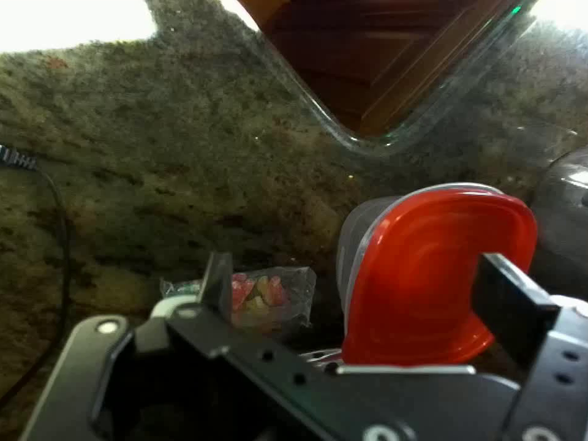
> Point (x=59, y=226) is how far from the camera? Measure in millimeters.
326
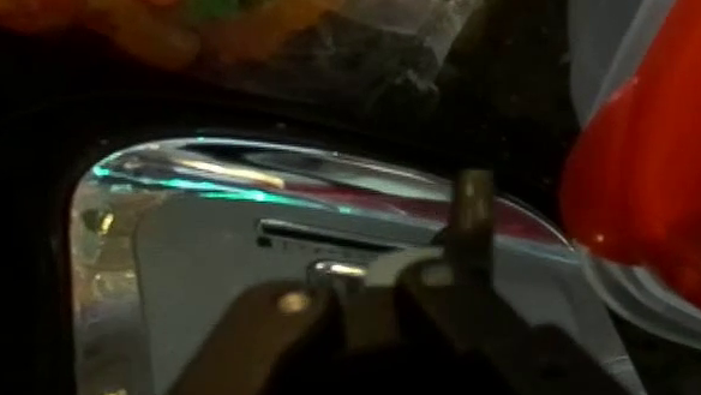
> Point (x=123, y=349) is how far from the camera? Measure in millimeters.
162
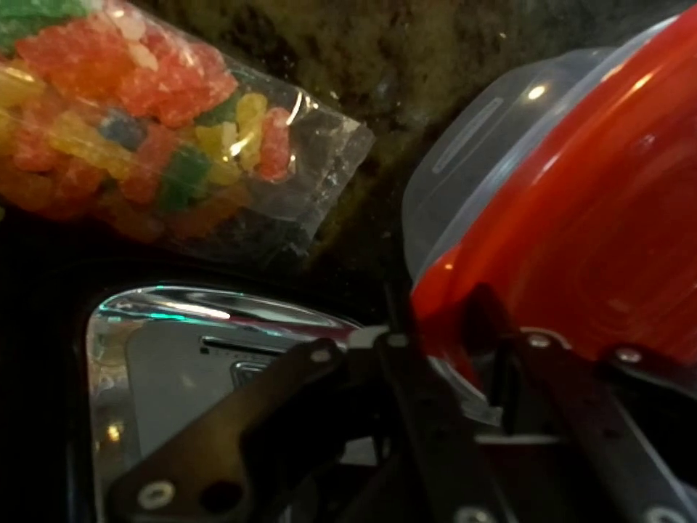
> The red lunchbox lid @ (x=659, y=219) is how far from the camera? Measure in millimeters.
189
